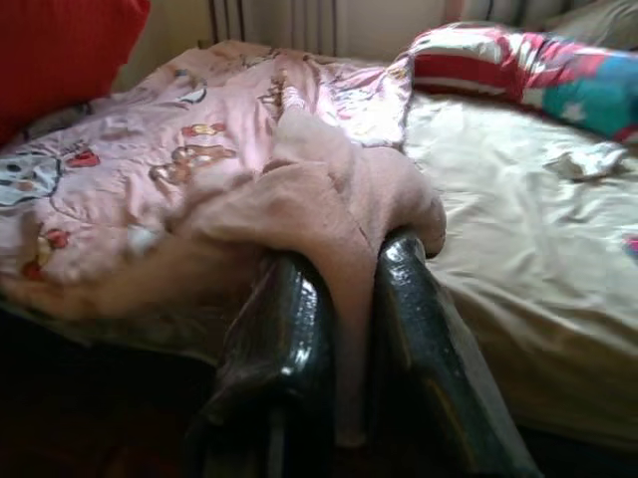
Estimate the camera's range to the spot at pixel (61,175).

81.9 centimeters.

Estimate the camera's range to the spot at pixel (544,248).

68.9 centimeters.

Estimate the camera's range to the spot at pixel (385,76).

130.7 centimeters.

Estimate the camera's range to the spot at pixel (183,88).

123.5 centimeters.

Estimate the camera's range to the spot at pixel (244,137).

98.8 centimeters.

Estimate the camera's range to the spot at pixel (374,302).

6.4 centimeters.

